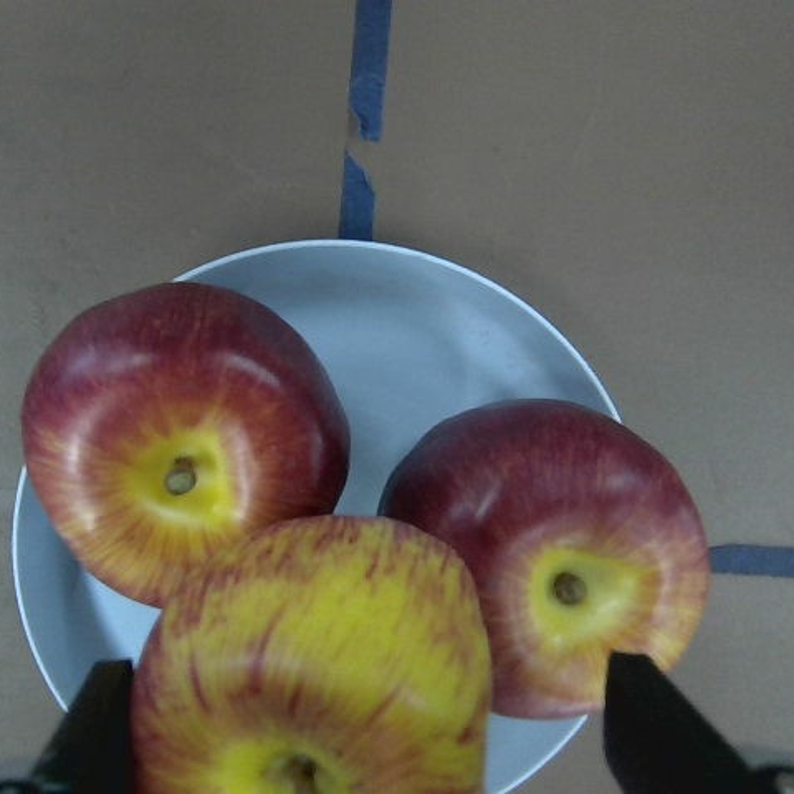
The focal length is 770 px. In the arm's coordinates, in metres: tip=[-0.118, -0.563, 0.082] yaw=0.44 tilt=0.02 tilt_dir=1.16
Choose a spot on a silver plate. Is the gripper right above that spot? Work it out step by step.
Silver plate: at (439, 331)
Going straight down, the gripper lands at: (345, 555)
Gap right in the picture ~ 0.028 m
Gap up in the picture ~ 0.071 m
Picture right, in the arm's axes = (cos(yaw), sin(yaw)) = (cos(0.44), sin(0.44)) = (0.905, 0.426)
Picture up, in the arm's axes = (-sin(yaw), cos(yaw)) = (-0.426, 0.905)
Move = gap right * picture right + gap up * picture up = 0.028 * (0.905, 0.426) + 0.071 * (-0.426, 0.905) = (-0.005, 0.076) m
Goal = tip + move = (-0.118, -0.563) + (-0.005, 0.076) = (-0.123, -0.487) m
Distance to move = sqrt((-0.005)**2 + 0.076**2) = 0.076 m
Lined up (within 0.02 m)? 0.076 >= 0.02, so no
